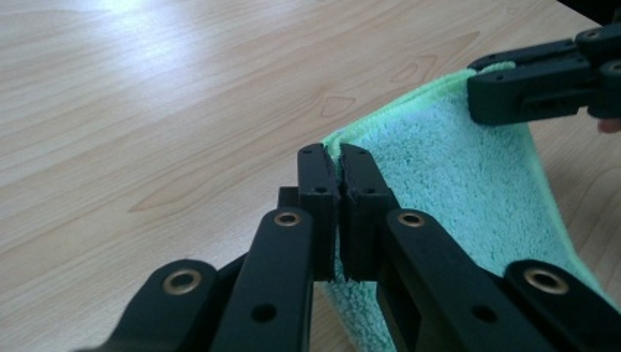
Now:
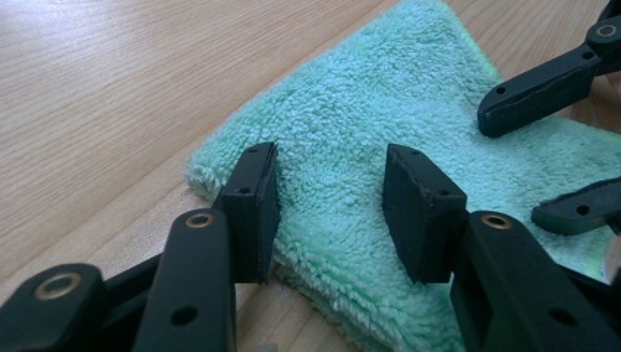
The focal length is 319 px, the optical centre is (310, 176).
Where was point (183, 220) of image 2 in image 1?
on the gripper
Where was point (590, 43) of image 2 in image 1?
moved
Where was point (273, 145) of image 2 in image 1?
moved
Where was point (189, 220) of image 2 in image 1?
on the gripper
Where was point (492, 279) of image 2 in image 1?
on the gripper
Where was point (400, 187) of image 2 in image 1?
on the gripper
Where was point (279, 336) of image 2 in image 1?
out of view
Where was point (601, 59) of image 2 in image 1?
on the gripper
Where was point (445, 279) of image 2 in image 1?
on the gripper
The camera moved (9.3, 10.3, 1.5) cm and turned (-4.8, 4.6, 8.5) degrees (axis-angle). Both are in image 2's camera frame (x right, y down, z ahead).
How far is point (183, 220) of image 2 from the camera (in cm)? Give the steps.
Same point in image 1: it moves with the camera, so can't triangulate
Estimated depth ~ 7.0 cm
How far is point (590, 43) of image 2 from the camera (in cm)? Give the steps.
Same point in image 1: it moved, so can't triangulate
Estimated depth ~ 11.0 cm
